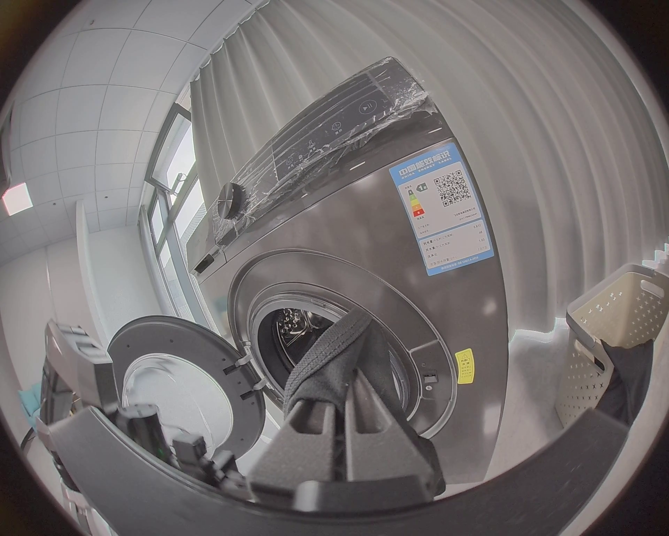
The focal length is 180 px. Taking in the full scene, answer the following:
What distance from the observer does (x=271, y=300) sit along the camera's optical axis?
28.4cm

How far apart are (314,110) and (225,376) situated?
517 millimetres

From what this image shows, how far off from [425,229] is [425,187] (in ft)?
0.124

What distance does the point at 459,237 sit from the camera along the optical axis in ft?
0.453

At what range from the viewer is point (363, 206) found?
0.563ft

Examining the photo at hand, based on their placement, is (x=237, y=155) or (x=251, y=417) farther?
(x=237, y=155)

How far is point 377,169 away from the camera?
0.510 feet

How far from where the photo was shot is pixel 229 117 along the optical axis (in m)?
0.841

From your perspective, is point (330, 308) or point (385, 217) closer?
point (385, 217)

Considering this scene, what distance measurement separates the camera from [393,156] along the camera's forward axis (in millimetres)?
146

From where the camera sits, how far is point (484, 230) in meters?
0.128

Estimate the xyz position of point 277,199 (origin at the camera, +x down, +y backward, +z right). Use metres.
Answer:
(-0.085, -0.214, -0.072)

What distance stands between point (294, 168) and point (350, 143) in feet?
0.233

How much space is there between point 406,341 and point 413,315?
39 millimetres

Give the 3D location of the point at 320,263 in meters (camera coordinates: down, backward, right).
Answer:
(-0.005, -0.219, -0.017)

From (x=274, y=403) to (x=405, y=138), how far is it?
59.5cm

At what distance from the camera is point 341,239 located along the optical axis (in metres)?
0.193

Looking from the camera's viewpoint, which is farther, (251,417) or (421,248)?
(251,417)

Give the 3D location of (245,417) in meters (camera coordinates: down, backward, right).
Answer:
(0.376, -0.343, -0.224)

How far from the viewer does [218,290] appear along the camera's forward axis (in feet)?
1.167

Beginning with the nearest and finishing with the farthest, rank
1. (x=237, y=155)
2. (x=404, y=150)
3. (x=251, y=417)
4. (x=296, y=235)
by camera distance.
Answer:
(x=404, y=150) → (x=296, y=235) → (x=251, y=417) → (x=237, y=155)

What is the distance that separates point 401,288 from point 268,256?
0.617 ft

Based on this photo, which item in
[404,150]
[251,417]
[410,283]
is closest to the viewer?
[404,150]
